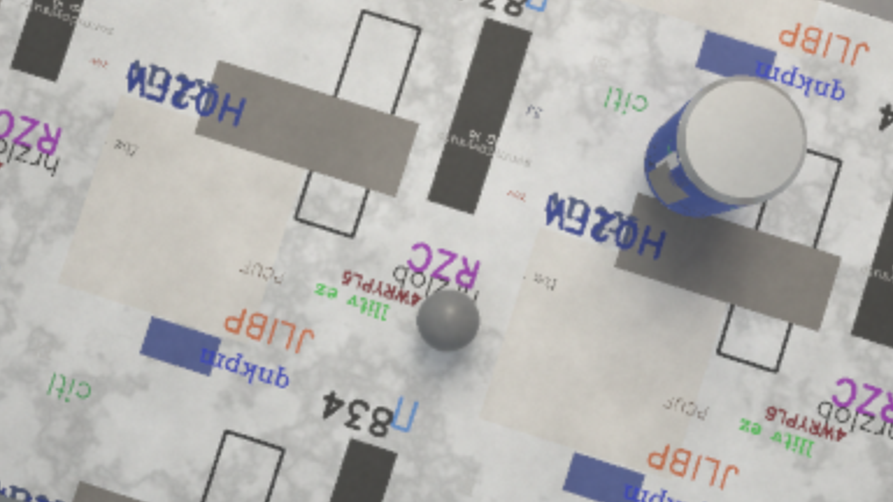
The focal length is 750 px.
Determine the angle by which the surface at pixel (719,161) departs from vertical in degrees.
roughly 90 degrees
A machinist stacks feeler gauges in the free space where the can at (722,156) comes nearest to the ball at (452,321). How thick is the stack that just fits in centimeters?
roughly 14.5 centimeters
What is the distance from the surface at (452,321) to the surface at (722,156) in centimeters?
roughly 19.6 centimeters
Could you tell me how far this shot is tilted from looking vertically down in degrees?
roughly 5 degrees
